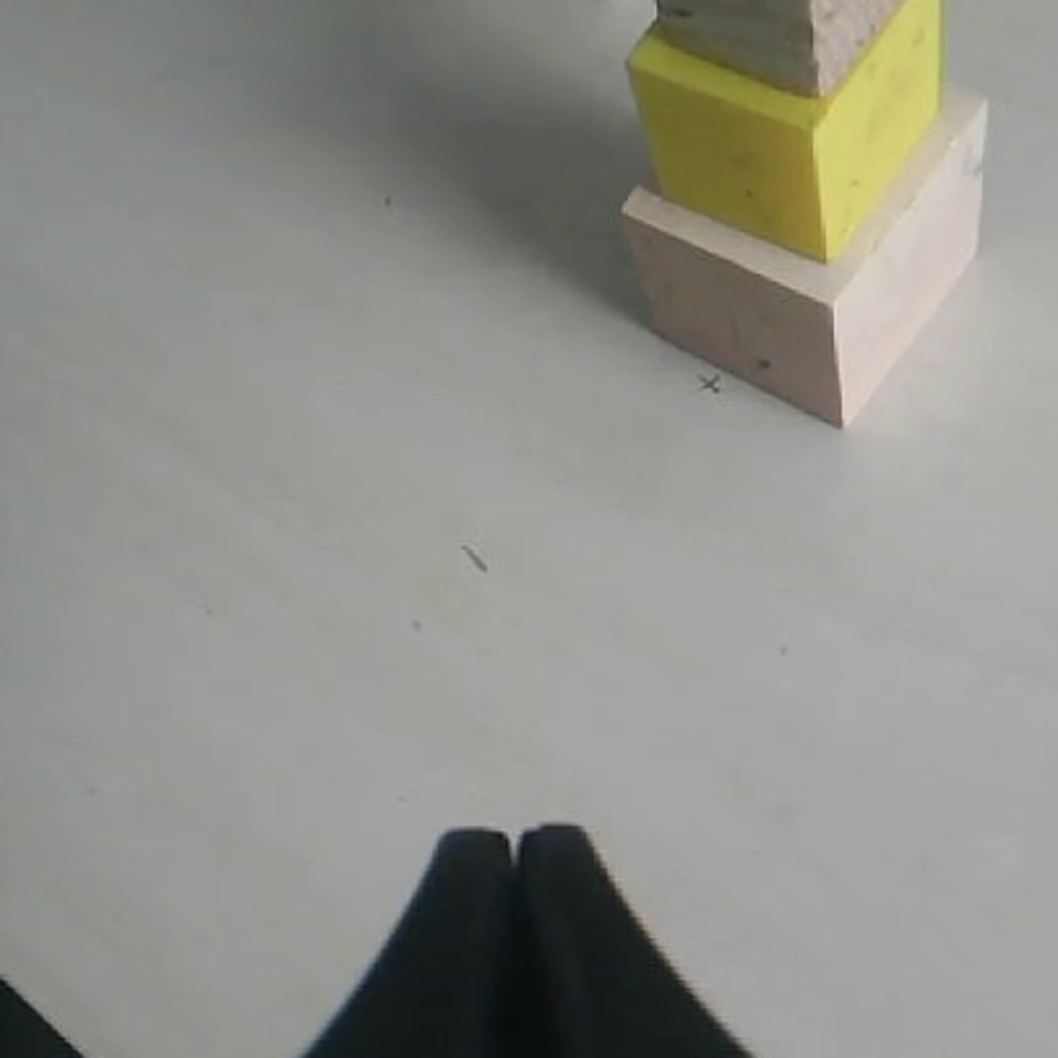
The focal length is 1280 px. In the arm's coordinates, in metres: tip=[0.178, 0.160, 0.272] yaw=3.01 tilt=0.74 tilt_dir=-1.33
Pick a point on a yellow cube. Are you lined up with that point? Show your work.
Yellow cube: pixel (790, 168)
Where the gripper would land, going straight down: (790, 987)
Error right in the image ~ 0.022 m
Error up in the image ~ 0.211 m
Image right, in the arm's axes = (cos(yaw), sin(yaw)) = (cos(3.01), sin(3.01)) = (-0.991, 0.131)
Image up, in the arm's axes = (-sin(yaw), cos(yaw)) = (-0.131, -0.991)
Move = error right * image right + error up * image up = 0.022 * (-0.991, 0.131) + 0.211 * (-0.131, -0.991) = (-0.049, -0.206) m
New position = tip + move = (0.178, 0.160) + (-0.049, -0.206) = (0.129, -0.046) m
Distance to move = sqrt((-0.049)**2 + (-0.206)**2) = 0.212 m
Lined up (within 0.02 m)? 0.212 >= 0.02, so no
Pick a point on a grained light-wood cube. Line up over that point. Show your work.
Grained light-wood cube: pixel (811, 332)
Where the gripper would land, going straight down: (790, 987)
Error right in the image ~ 0.022 m
Error up in the image ~ 0.194 m
Image right, in the arm's axes = (cos(yaw), sin(yaw)) = (cos(3.01), sin(3.01)) = (-0.991, 0.131)
Image up, in the arm's axes = (-sin(yaw), cos(yaw)) = (-0.131, -0.991)
Move = error right * image right + error up * image up = 0.022 * (-0.991, 0.131) + 0.194 * (-0.131, -0.991) = (-0.047, -0.189) m
New position = tip + move = (0.178, 0.160) + (-0.047, -0.189) = (0.131, -0.029) m
Distance to move = sqrt((-0.047)**2 + (-0.189)**2) = 0.195 m
Lined up already (within 0.02 m)? 0.195 >= 0.02, so no
